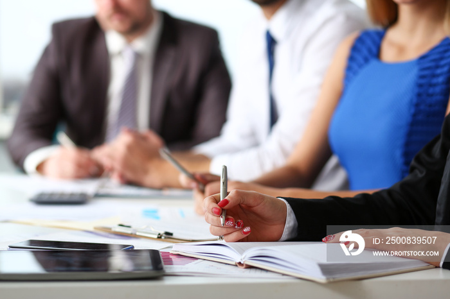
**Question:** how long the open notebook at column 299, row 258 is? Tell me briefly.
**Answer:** Best guess, 29.3 cm.

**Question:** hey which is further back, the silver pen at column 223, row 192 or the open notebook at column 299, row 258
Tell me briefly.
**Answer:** I'd go with the silver pen.

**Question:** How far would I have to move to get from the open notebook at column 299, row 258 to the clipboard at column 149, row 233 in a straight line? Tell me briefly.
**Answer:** Close to 27.1 cm.

